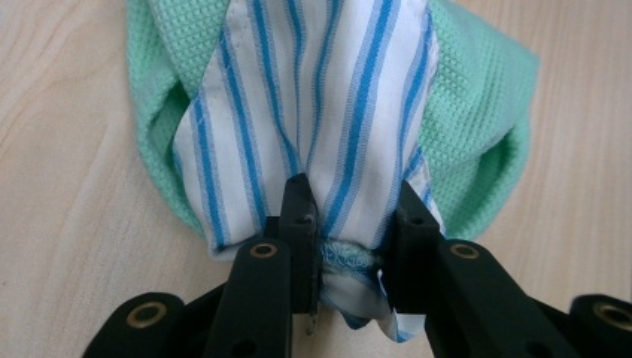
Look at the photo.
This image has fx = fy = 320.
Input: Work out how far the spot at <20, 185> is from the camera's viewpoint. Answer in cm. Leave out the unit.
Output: 11.1
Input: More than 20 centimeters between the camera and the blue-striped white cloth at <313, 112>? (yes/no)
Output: No
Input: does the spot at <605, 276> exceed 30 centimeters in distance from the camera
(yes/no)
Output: No
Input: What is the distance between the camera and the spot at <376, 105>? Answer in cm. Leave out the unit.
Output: 7.5
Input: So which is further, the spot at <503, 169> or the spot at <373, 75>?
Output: spot at <503, 169>
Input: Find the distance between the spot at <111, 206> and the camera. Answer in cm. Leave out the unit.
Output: 11.5
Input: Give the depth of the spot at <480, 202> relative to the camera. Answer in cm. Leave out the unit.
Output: 11.9
